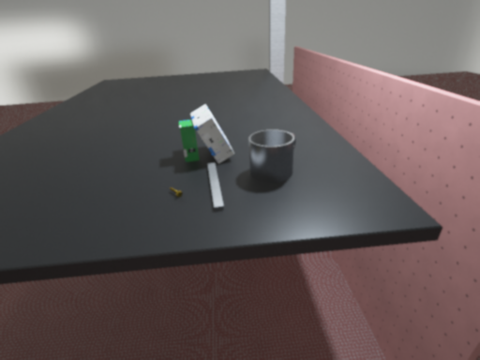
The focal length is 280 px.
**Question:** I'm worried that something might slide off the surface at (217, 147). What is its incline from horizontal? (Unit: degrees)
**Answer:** 90

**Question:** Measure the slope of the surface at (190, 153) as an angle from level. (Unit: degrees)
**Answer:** 90

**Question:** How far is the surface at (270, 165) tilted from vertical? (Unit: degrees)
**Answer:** 0

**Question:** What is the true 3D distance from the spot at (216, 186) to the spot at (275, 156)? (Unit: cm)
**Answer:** 12.5

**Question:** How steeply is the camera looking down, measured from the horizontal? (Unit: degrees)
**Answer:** 30

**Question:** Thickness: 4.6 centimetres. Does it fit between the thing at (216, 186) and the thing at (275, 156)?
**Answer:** yes

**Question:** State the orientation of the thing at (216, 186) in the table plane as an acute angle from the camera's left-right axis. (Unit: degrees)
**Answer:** 80

